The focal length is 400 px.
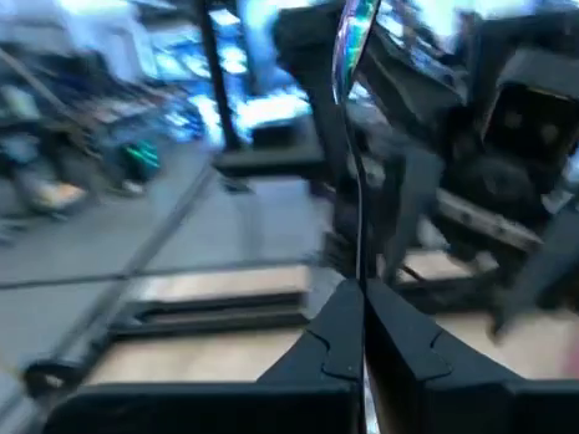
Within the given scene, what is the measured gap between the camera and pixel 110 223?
371.7 cm

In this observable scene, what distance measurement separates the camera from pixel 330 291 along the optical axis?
0.575 meters

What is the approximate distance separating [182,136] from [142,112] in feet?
1.961

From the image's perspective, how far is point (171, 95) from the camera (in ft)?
16.892

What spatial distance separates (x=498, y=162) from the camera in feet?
0.720

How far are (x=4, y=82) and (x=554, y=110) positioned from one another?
4541 millimetres

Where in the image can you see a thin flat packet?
(354,42)

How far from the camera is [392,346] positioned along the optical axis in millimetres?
71

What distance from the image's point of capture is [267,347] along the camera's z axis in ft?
1.722

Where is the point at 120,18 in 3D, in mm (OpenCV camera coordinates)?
(-1901, -2247, 4696)

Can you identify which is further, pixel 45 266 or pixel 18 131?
pixel 18 131

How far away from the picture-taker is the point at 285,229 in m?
2.894

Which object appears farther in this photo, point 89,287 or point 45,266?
point 45,266

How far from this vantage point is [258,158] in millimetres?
920

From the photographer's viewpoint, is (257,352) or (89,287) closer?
(257,352)

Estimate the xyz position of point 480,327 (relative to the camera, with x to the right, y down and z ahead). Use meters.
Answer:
(0.238, 0.139, 0.484)

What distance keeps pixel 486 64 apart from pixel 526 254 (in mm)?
125

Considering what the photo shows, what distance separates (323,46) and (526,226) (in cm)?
31.0
